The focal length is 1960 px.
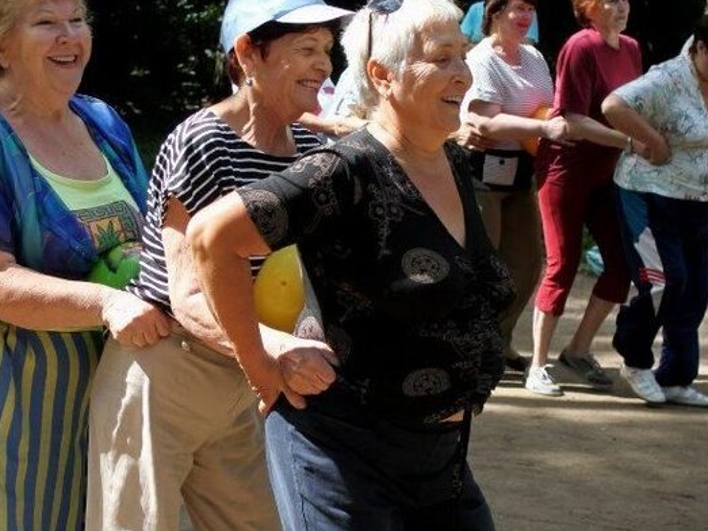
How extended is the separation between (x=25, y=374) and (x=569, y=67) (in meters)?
5.34

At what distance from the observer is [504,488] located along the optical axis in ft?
24.4

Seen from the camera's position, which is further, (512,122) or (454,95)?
(512,122)

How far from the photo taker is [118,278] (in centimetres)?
413

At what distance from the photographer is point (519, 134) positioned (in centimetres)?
864

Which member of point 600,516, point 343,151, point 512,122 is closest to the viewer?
point 343,151

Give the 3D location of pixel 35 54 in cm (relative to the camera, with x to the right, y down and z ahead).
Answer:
(-67, -44, 409)

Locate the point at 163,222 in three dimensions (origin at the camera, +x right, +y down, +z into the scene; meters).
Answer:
(-0.39, -0.09, 3.98)

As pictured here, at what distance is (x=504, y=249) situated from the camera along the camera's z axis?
8.88 meters

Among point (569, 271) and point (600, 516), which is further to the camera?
point (569, 271)

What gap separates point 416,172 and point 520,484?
387 cm

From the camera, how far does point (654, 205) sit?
8.70 meters

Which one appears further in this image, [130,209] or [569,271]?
[569,271]

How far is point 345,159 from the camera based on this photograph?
3.72 metres

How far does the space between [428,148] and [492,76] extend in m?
5.01

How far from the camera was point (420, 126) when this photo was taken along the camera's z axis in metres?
3.82

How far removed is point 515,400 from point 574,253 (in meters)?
0.74

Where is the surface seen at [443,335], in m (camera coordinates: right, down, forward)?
(0.17, 0.13, 3.77)

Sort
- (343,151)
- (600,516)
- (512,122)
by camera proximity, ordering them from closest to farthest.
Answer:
(343,151) < (600,516) < (512,122)

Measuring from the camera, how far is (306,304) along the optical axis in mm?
3926

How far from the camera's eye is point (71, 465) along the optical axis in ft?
13.6

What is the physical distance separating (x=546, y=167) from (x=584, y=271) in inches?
149

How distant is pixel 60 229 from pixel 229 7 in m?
0.58
